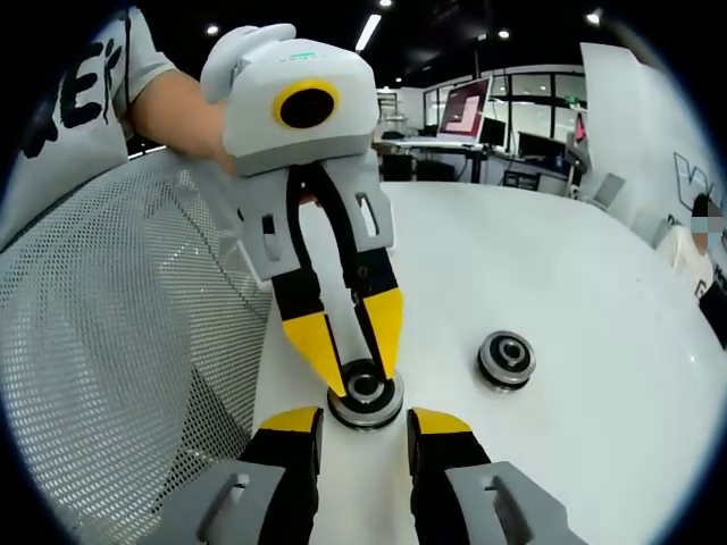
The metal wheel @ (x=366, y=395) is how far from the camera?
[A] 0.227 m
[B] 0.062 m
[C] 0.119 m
C

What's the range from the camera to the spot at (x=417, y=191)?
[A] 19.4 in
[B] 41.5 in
A

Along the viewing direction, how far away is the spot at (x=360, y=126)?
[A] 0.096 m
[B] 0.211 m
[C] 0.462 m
A

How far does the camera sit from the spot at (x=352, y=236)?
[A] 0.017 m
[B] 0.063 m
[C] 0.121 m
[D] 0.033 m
C

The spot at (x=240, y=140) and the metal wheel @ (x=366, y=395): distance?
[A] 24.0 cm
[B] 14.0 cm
B

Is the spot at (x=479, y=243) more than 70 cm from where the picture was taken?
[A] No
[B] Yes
A

